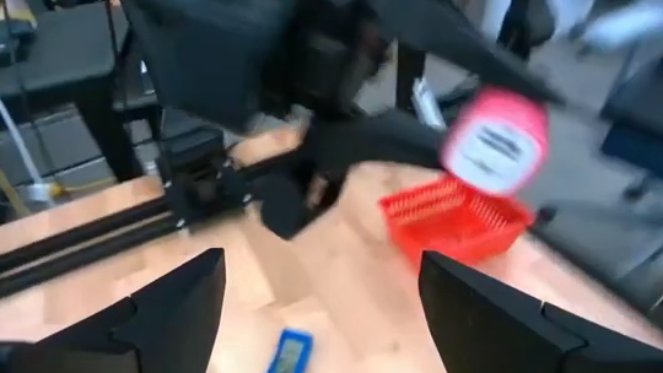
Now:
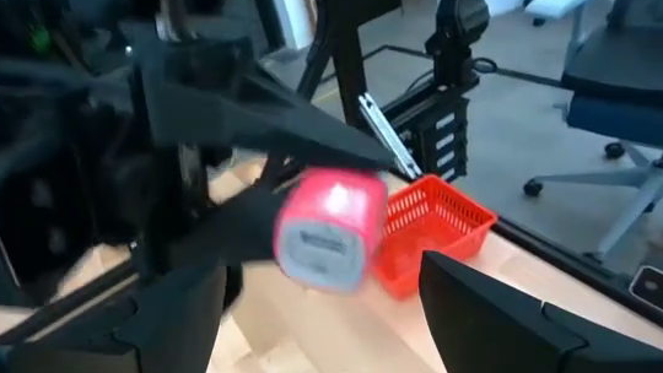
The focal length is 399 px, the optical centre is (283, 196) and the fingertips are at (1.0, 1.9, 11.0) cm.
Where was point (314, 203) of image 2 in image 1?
[498, 111]
